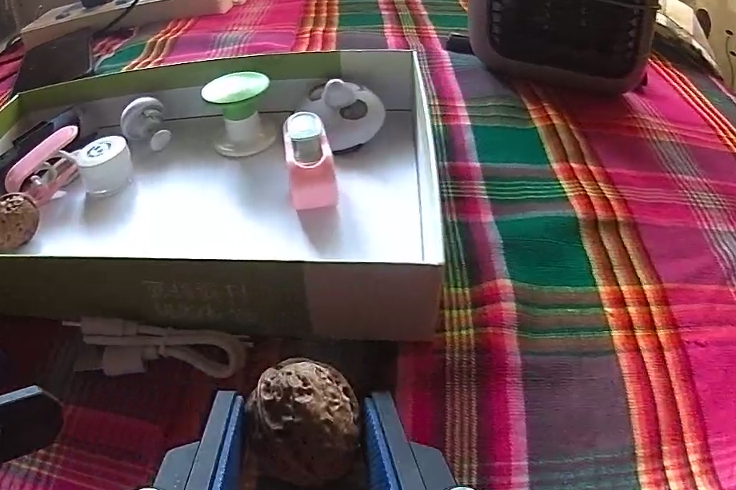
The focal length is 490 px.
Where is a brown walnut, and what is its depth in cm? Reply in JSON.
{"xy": [303, 425], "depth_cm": 10.7}
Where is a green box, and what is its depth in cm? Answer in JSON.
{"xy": [174, 290], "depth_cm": 14.7}
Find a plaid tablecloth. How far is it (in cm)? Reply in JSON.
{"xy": [662, 266], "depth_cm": 15.8}
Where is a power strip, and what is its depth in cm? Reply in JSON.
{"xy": [149, 6], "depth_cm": 40.8}
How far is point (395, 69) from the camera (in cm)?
22.5
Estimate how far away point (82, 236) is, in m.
0.206
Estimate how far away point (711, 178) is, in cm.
19.1
